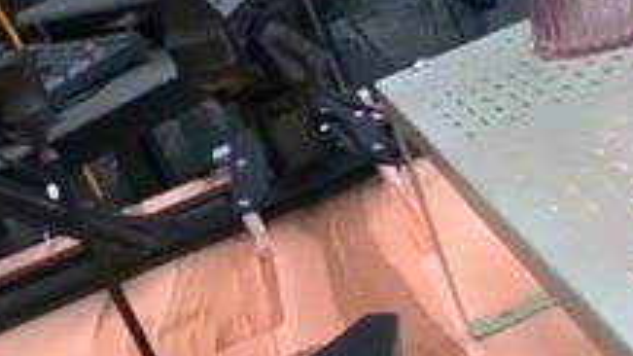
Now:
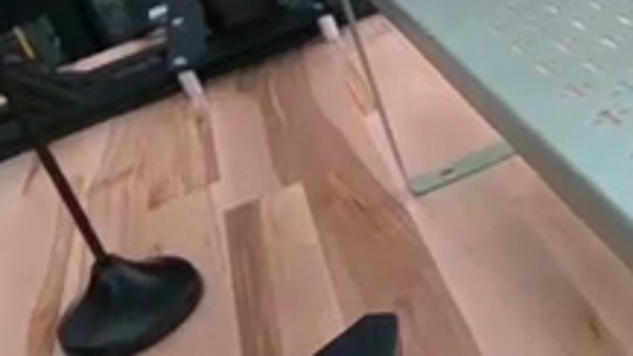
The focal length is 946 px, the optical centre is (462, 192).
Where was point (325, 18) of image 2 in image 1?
[383, 162]
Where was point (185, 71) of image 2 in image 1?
[248, 212]
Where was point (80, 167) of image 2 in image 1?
[150, 309]
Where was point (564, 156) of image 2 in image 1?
[627, 345]
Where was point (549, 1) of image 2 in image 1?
[605, 178]
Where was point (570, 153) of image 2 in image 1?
out of view
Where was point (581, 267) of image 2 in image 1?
out of view
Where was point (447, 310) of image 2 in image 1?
out of view
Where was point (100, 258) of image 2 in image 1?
out of view
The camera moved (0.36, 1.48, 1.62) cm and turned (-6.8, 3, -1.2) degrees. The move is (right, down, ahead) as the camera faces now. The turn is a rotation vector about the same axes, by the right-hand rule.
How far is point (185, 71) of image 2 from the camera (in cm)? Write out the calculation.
Match in image 1: (248, 212)
Lens distortion: small
With the camera's turn undone = (248, 212) rotated by (6.8, -3, 1.2) degrees = (195, 94)
Parallax in y = 94 − 71 = 23 px
Pixels from centre = 94 − 192 = -98 px
Depth = (focal length × move down − pixels from centre × move ahead) ÷ parallax = (946 × 1.48 − (-98) × 1.62) ÷ 23 = (1400.08 − (-158.76)) ÷ 23 = 1558.84 ÷ 23 = 67.8 cm
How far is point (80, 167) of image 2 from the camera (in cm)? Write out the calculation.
Match in image 1: (150, 309)
Lens distortion: small
With the camera's turn undone = (150, 309) rotated by (6.8, -3, 1.2) degrees = (95, 190)
Parallax in y = 190 − 167 = 23 px
Pixels from centre = 190 − 192 = -2 px
Depth = (focal length × move down − pixels from centre × move ahead) ÷ parallax = (946 × 1.48 − (-2) × 1.62) ÷ 23 = (1400.08 − (-3.24)) ÷ 23 = 1403.32 ÷ 23 = 61.0 cm
